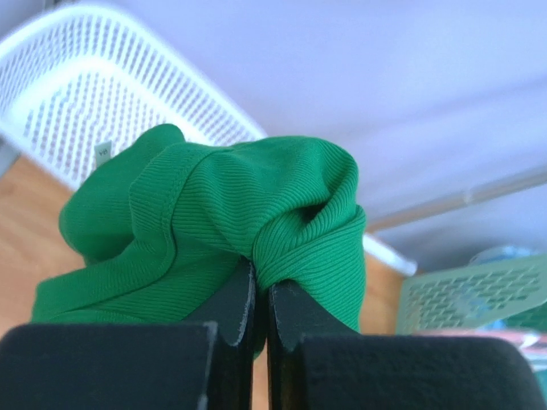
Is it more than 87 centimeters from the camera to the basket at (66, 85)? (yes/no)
no
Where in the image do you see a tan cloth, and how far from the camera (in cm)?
not in frame
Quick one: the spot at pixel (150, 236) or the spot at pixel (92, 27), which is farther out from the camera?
the spot at pixel (92, 27)
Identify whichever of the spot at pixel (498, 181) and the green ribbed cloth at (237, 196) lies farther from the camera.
the spot at pixel (498, 181)
